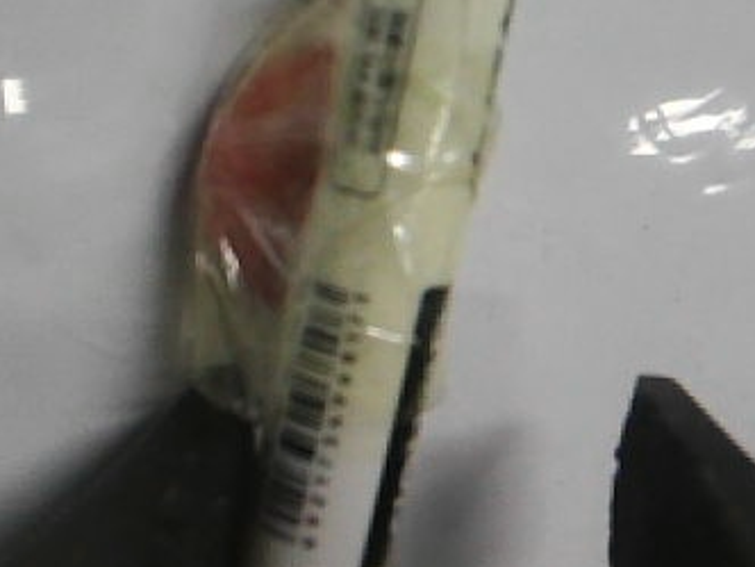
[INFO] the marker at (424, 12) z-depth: 4 in
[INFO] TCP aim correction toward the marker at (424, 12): 0 in to the left and 2 in up
